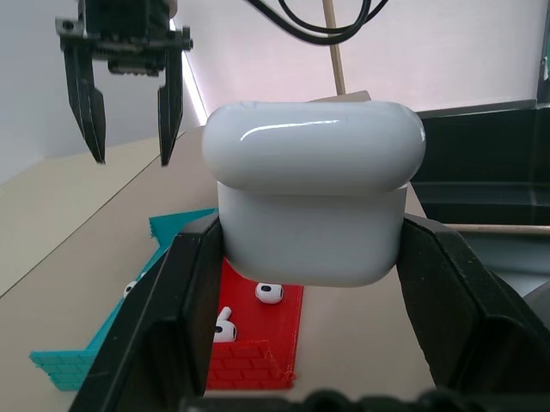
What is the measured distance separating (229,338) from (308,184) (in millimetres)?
152

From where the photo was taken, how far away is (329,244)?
0.288ft

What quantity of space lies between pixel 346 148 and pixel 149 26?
17.6 cm

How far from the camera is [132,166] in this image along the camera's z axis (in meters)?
0.625

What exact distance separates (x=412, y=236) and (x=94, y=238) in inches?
15.65

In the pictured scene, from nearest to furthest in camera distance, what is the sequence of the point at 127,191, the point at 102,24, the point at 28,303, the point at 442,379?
the point at 442,379 → the point at 102,24 → the point at 28,303 → the point at 127,191

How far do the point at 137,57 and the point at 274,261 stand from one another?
0.599ft

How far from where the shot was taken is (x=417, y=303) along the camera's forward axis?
8.1cm

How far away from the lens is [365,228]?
0.279 ft

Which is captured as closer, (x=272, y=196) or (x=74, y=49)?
(x=272, y=196)

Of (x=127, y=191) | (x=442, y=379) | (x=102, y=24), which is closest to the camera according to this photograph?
(x=442, y=379)

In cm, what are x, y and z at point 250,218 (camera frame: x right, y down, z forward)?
(-0.6, 0.3, 8.8)

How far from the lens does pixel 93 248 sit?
373 millimetres

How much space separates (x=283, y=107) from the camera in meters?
0.077

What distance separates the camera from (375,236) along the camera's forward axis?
0.279 ft

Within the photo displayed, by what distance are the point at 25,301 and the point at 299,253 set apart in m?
0.335

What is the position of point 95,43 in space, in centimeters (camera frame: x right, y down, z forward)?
(-10.1, -9.3, 18.9)

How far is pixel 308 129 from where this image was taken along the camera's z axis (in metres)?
0.074

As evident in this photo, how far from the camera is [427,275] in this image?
0.076m

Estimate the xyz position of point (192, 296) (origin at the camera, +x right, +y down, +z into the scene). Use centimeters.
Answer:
(-1.6, 1.7, 6.5)

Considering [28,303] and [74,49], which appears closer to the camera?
[74,49]

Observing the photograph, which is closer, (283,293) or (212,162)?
(212,162)
